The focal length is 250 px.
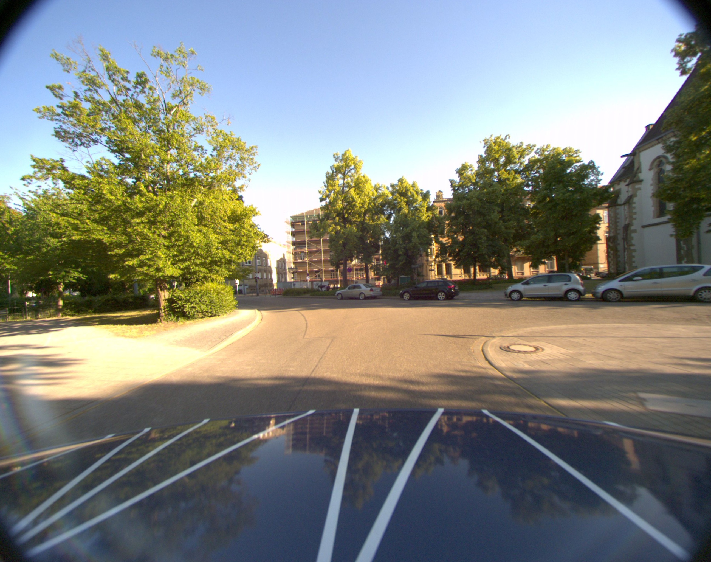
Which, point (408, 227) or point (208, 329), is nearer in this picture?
point (208, 329)

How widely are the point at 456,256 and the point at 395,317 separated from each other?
53.3 feet

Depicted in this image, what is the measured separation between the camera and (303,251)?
5124cm

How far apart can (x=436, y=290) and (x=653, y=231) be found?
73.8 feet

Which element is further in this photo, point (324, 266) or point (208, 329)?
point (324, 266)

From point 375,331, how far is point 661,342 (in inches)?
269

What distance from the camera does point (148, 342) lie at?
27.1 feet

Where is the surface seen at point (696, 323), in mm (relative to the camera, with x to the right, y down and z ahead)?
(10158, 1178, 7481)

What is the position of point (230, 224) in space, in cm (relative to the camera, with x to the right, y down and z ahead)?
(-913, -427, 1806)

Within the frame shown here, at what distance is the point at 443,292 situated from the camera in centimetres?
1638

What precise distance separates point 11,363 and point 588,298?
23002 mm

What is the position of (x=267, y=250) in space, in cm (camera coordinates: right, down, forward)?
(-2631, -965, 7367)

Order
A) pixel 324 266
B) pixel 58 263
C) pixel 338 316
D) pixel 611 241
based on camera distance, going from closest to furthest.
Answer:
pixel 338 316
pixel 58 263
pixel 611 241
pixel 324 266

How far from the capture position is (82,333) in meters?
10.7

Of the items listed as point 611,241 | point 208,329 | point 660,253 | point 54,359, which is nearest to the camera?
point 54,359

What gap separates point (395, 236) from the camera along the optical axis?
22817mm

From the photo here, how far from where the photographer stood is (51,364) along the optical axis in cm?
614

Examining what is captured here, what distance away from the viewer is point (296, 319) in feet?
39.9

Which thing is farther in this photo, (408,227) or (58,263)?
(408,227)

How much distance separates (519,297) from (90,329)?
2150 centimetres

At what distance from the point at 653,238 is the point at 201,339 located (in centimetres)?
3518

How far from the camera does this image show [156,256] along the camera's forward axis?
788 cm

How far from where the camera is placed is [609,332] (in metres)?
7.15
